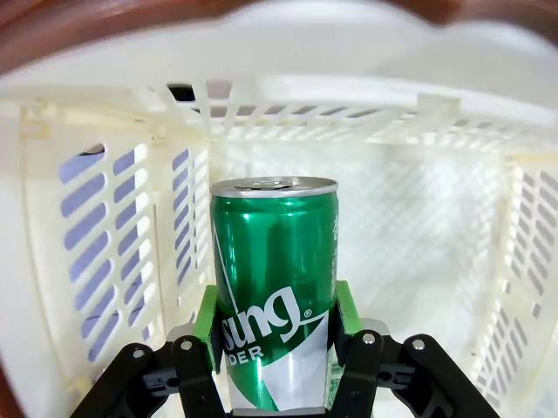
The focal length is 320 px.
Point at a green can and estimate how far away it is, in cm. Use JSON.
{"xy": [274, 222], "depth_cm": 10.6}
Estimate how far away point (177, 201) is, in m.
0.17
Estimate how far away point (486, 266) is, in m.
0.22
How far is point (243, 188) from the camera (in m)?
0.11
